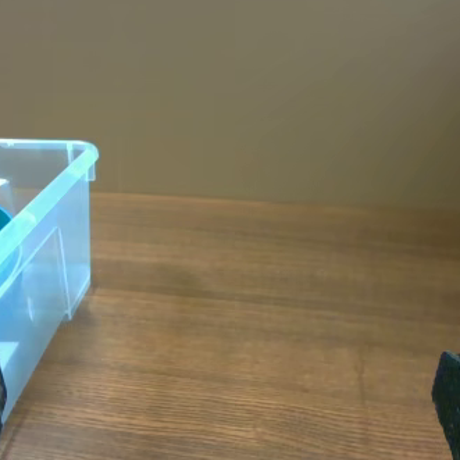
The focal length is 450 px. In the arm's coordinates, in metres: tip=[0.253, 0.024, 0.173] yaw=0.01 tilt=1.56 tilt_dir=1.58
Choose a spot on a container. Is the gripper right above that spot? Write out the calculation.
Container: pixel (22, 277)
Spot straight below the gripper: below the picture
Gap right in the picture: about -0.131 m
Gap up in the picture: about 0.167 m
Picture right, in the arm's axes = (cos(yaw), sin(yaw)) = (cos(0.01), sin(0.01)) = (1.000, 0.010)
Picture up, in the arm's axes = (-sin(yaw), cos(yaw)) = (-0.010, 1.000)
Move = gap right * picture right + gap up * picture up = -0.131 * (1.000, 0.010) + 0.167 * (-0.010, 1.000) = (-0.133, 0.166) m
Target = tip + move = (0.253, 0.024) + (-0.133, 0.166) = (0.120, 0.190) m
Length of the move = sqrt((-0.133)^2 + 0.166^2) = 0.213 m
Lined up (within 0.02 m)? 0.213 >= 0.02, so no
